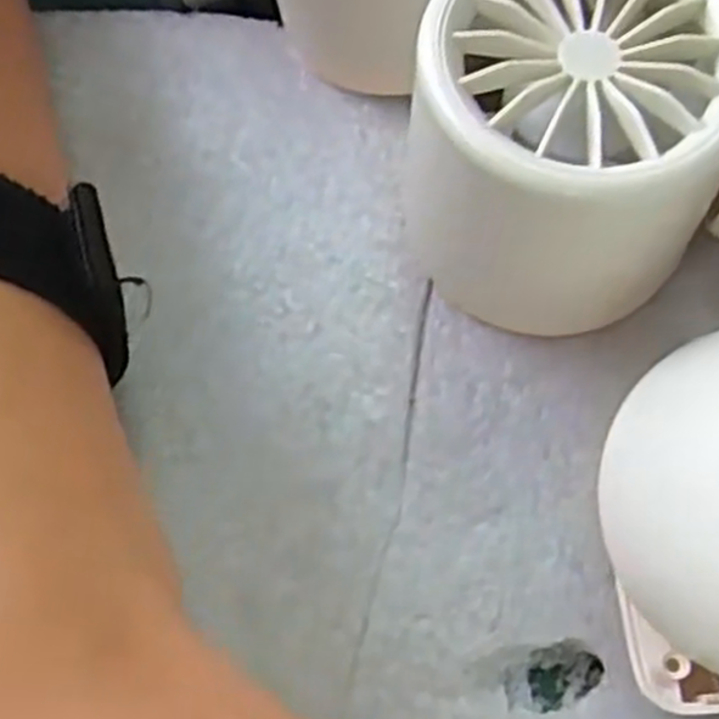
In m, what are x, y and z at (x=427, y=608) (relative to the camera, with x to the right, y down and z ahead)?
(0.012, 0.044, 0.173)

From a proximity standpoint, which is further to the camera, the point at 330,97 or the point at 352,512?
the point at 330,97

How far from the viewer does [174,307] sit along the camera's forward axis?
0.196m

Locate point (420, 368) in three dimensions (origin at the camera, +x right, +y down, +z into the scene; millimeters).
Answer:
(12, 2, 187)

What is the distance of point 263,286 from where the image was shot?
7.75 inches

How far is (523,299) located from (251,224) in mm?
61

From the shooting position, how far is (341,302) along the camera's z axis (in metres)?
0.193

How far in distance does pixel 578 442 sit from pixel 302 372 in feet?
0.178

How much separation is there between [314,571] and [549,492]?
0.149 feet

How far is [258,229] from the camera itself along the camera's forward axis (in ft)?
0.664

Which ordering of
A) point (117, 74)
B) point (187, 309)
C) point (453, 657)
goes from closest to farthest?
point (453, 657)
point (187, 309)
point (117, 74)

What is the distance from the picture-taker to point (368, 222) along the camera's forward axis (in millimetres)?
200

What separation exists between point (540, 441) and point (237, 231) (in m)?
0.076

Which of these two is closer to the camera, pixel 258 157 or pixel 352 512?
pixel 352 512

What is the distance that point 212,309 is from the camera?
0.641 ft

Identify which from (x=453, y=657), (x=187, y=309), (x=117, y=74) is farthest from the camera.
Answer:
(x=117, y=74)

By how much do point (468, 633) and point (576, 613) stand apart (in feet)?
0.064

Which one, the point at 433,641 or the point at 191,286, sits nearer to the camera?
the point at 433,641

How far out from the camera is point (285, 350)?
191 mm

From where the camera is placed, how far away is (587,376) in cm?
18.6

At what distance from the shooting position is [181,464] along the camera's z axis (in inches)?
7.18

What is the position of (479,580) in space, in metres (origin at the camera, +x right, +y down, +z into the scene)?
(0.022, 0.040, 0.174)

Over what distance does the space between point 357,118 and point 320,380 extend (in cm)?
6.2
